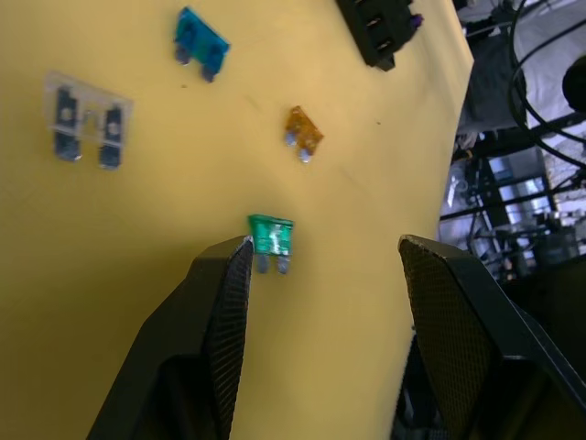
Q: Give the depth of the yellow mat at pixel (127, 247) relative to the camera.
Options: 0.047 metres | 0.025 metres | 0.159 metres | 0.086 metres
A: 0.086 metres
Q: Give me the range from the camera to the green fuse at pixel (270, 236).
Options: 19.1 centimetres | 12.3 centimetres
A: 12.3 centimetres
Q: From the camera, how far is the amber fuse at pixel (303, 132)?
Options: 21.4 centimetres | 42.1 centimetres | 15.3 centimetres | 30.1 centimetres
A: 15.3 centimetres
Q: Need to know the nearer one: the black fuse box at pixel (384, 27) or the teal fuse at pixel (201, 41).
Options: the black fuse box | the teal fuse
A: the teal fuse
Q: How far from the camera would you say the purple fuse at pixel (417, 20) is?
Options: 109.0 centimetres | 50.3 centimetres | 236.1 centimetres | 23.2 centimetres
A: 23.2 centimetres
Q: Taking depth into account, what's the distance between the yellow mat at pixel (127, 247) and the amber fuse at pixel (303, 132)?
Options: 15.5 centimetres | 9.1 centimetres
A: 9.1 centimetres
